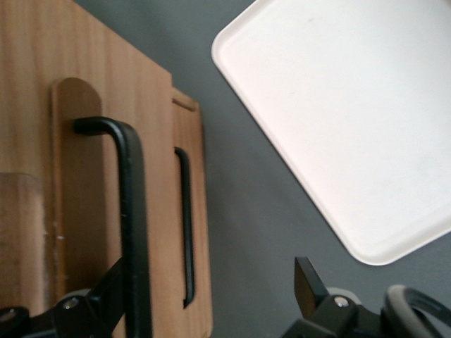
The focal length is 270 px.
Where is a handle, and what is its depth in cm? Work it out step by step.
Location: (182, 155)
Edge pixels: (181, 148), (190, 302)
Apparent span = √((190 - 181)² + (302 - 148)²) = 154 px
True span ≈ 16.0 cm
Distance from the camera = focal length · true span / apparent span = 270 · 16.0 / 154 = 28.1 cm
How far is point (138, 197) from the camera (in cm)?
13.2
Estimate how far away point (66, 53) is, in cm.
15.5
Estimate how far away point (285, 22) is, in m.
0.38
